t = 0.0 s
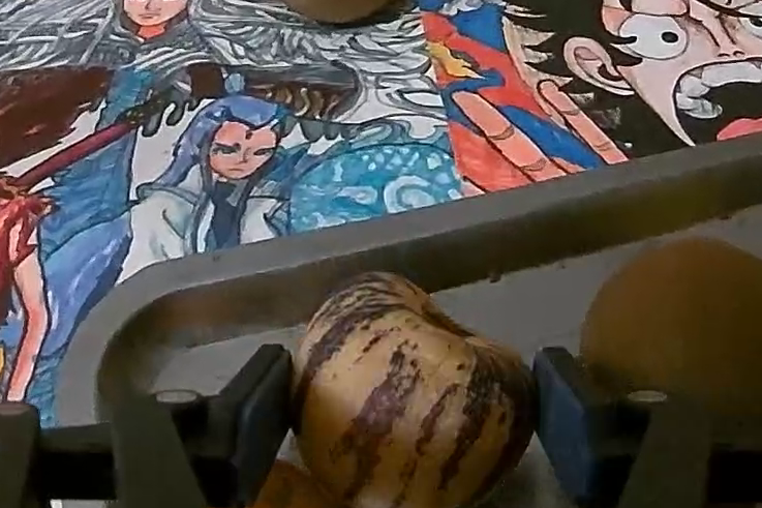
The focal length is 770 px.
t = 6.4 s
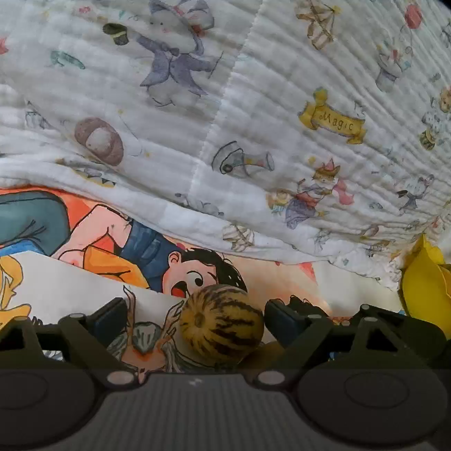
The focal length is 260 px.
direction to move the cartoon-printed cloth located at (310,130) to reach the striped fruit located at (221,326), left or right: left
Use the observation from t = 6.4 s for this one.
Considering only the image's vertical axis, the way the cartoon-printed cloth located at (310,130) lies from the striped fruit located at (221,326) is up.
